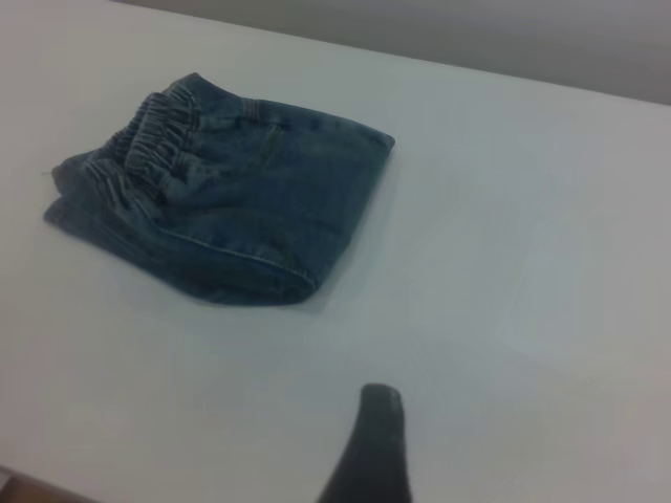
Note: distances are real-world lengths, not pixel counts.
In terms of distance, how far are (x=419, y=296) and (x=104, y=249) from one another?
0.279m

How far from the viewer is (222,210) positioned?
575 mm

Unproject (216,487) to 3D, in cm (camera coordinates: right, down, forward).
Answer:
(-7.8, 16.0, 44.5)

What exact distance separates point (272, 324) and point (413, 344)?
0.382ft

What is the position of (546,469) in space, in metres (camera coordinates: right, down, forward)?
(0.153, 0.149, 0.453)

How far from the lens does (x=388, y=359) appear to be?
50.5 centimetres

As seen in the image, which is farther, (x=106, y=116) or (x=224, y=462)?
(x=106, y=116)

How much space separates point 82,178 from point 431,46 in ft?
1.545

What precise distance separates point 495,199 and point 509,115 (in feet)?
0.432

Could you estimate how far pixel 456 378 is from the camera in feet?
1.623

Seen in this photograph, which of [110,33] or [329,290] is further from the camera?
[110,33]

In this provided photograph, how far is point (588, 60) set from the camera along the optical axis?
2.533 feet

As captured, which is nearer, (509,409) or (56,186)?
(509,409)

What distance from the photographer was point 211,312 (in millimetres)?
532

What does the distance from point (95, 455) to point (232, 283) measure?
16.4cm

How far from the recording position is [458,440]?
0.465 m

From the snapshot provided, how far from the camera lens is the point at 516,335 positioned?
51.8 centimetres

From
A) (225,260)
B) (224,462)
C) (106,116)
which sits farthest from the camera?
(106,116)

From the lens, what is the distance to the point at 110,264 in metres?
0.560

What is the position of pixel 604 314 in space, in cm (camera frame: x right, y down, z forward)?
(22.7, 4.7, 53.0)

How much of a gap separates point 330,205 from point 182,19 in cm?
40.7

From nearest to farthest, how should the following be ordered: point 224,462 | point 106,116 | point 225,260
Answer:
point 224,462 < point 225,260 < point 106,116

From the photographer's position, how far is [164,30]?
2.649ft
